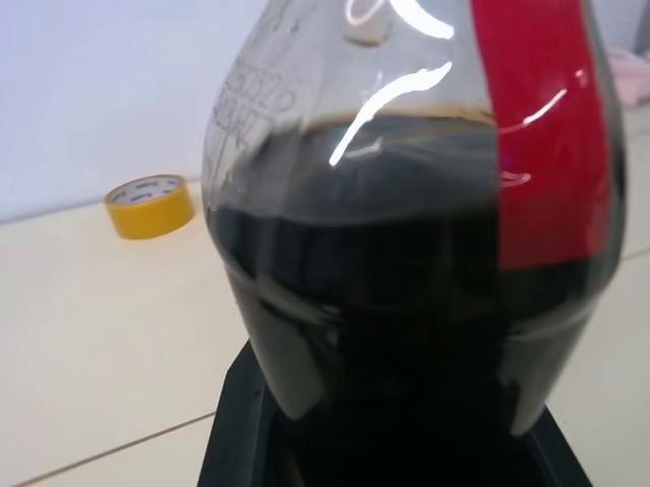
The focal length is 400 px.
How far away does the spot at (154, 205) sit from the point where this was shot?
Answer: 40.6 cm
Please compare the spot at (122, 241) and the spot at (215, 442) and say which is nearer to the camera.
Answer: The spot at (215, 442)
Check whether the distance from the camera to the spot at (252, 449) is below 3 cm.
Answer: Nope
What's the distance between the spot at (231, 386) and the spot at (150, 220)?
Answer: 37.9 cm
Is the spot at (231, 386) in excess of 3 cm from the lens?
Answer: Yep
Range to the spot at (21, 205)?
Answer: 47.0 cm
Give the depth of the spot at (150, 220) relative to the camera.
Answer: 40.8 cm
